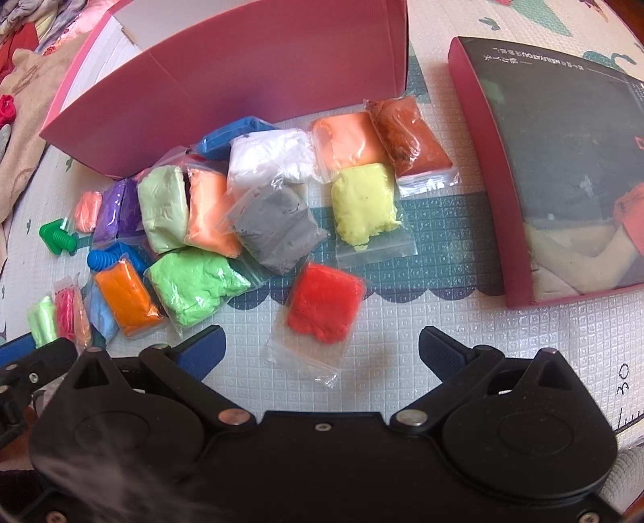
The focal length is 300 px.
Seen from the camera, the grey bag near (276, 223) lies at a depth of 16.6 centimeters.
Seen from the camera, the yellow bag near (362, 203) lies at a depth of 17.8 centimeters.
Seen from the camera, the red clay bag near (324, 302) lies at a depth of 17.2 centimeters.
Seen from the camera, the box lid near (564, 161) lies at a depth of 13.8 centimeters.
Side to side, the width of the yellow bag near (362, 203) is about 4.2 centimeters.
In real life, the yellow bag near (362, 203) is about 6.1 centimeters long.
